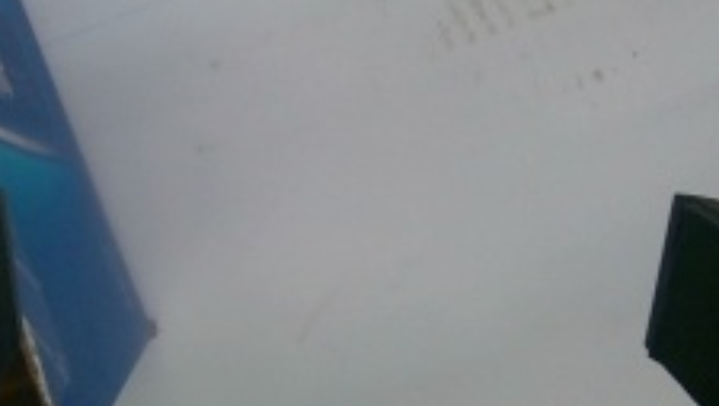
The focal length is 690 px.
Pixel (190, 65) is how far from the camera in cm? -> 33.9
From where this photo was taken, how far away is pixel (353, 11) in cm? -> 35.4
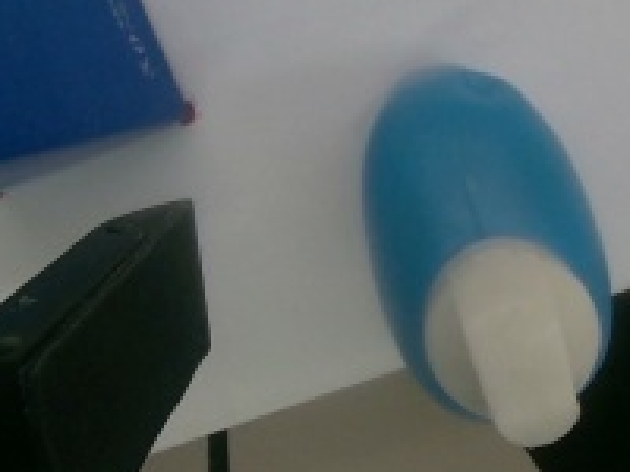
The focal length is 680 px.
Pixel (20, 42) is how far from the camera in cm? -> 19.8
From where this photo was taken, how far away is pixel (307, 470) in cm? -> 108.8
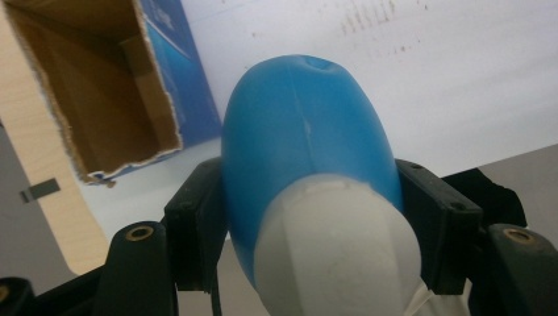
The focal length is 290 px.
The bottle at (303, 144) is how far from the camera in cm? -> 8.1
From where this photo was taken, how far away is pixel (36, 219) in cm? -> 117.6
